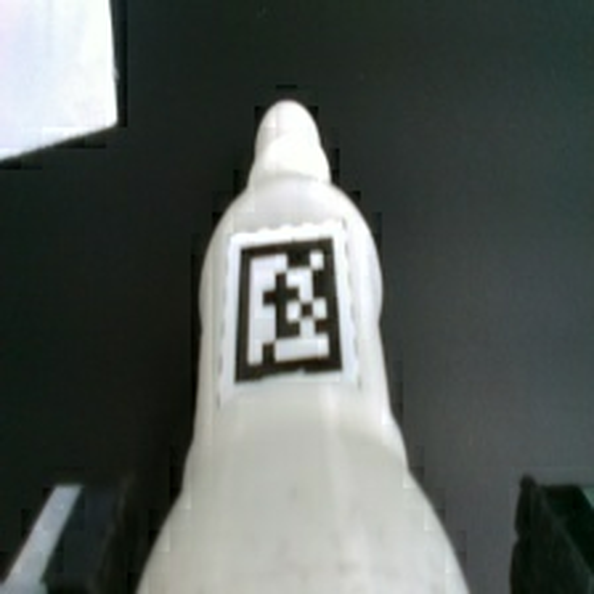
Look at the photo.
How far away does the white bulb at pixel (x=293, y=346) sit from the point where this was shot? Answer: I'd say 78 millimetres.
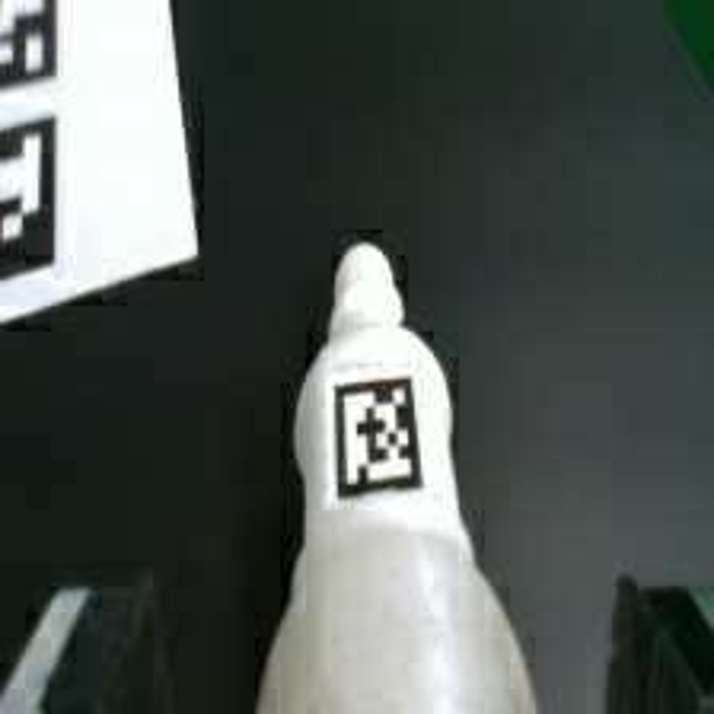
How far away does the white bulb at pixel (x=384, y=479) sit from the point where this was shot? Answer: I'd say 117 millimetres.
